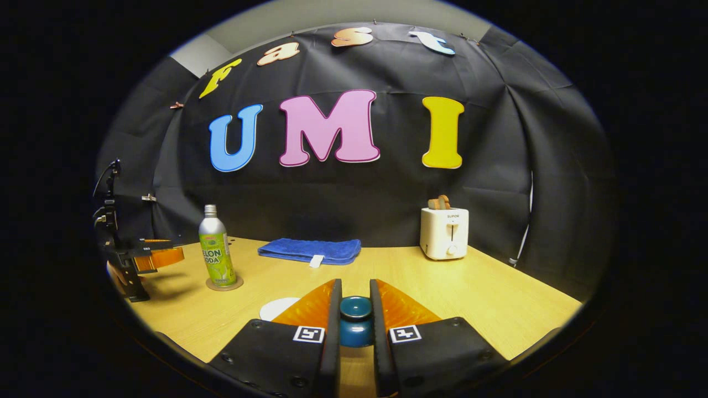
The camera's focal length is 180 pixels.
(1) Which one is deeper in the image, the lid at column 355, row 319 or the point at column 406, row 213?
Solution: The point at column 406, row 213.
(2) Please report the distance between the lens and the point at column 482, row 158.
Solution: Around 51.6 cm.
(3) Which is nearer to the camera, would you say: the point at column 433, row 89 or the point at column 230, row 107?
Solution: The point at column 433, row 89.
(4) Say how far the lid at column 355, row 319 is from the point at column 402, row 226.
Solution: Around 58.2 cm.
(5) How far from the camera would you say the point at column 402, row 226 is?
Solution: Around 64.4 cm.
